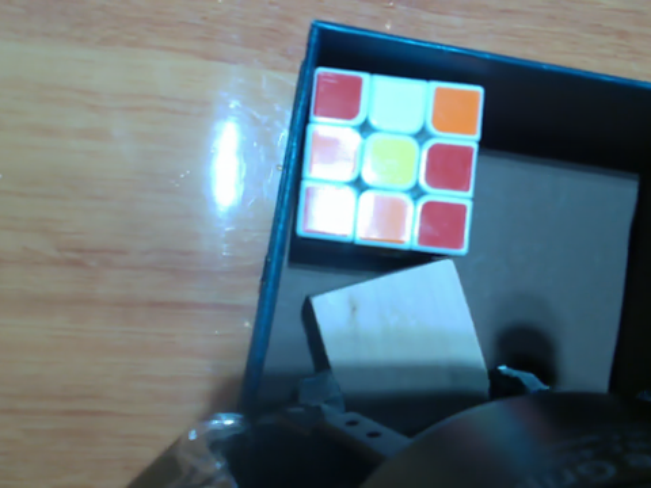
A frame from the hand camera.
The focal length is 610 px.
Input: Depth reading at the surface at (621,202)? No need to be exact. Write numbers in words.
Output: Two hundred sixty-seven millimetres
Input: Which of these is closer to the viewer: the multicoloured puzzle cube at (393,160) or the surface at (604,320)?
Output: The multicoloured puzzle cube at (393,160)
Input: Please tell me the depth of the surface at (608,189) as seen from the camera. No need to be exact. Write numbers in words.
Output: Two hundred sixty-six millimetres
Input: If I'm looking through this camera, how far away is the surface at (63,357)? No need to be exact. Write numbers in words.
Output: Two hundred forty-three millimetres
